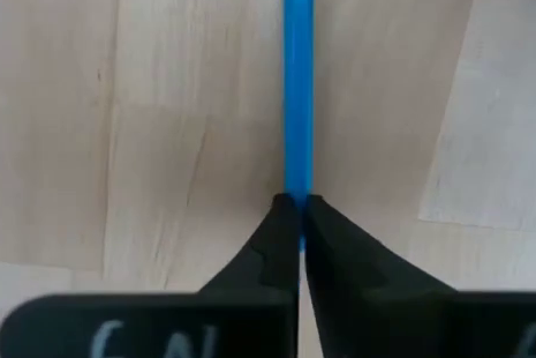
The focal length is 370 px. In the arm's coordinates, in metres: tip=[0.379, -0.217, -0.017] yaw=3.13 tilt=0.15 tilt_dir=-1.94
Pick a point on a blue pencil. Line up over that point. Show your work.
Blue pencil: at (297, 64)
Spot straight below the gripper: (294, 217)
Error right in the image ≈ -0.002 m
Error up in the image ≈ 0.043 m
Image right, in the arm's axes = (cos(yaw), sin(yaw)) = (cos(3.13), sin(3.13)) = (-1.000, 0.012)
Image up, in the arm's axes = (-sin(yaw), cos(yaw)) = (-0.012, -1.000)
Move = error right × image right + error up × image up = -0.002 × (-1.000, 0.012) + 0.043 × (-0.012, -1.000) = (0.001, -0.043) m
Goal = tip + move = (0.379, -0.217) + (0.001, -0.043) = (0.380, -0.260) m
Length of the move = √(0.001² + (-0.043)²) = 0.043 m
Already lined up (within 0.02 m)? 0.043 ≥ 0.02, so no
